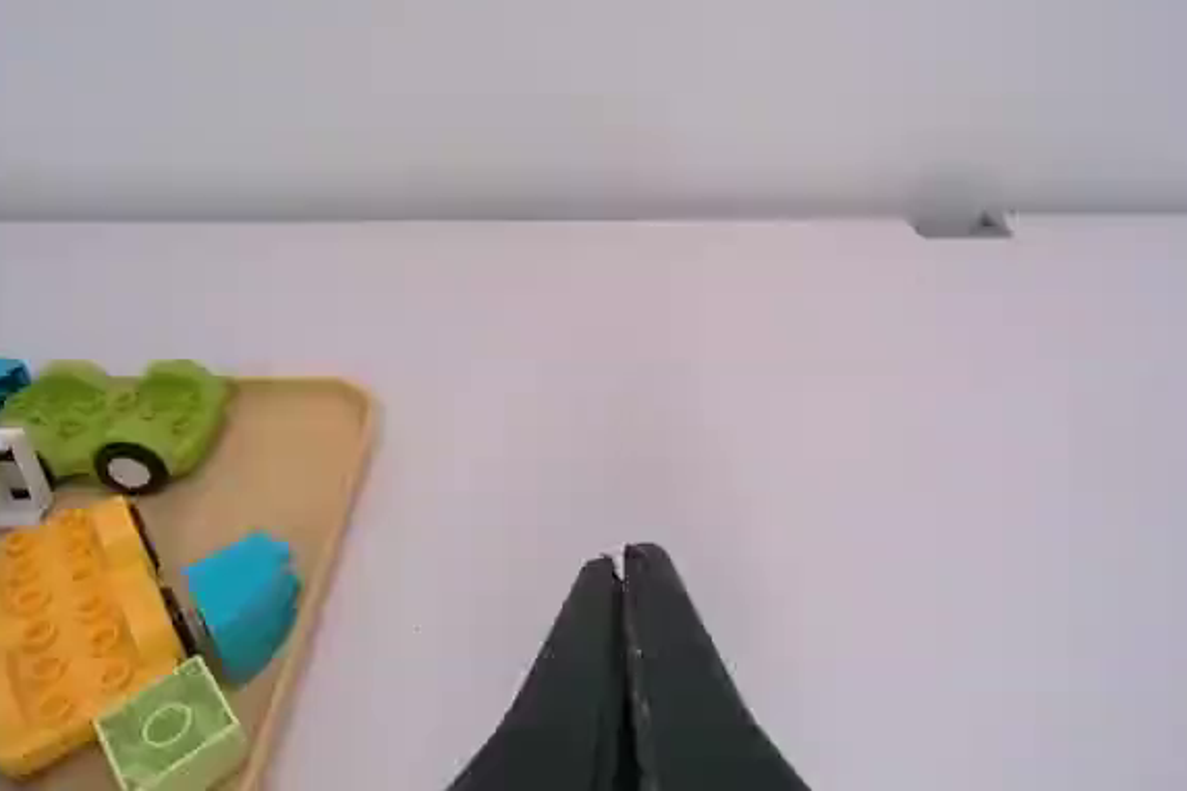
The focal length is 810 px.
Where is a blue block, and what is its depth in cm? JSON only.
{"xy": [243, 601], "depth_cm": 26.9}
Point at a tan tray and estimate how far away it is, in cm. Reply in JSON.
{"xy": [256, 443], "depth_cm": 37.3}
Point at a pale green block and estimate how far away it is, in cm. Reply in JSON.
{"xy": [171, 727], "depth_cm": 24.3}
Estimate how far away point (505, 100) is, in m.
0.546
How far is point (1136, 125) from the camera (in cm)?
56.8
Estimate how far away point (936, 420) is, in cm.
39.3
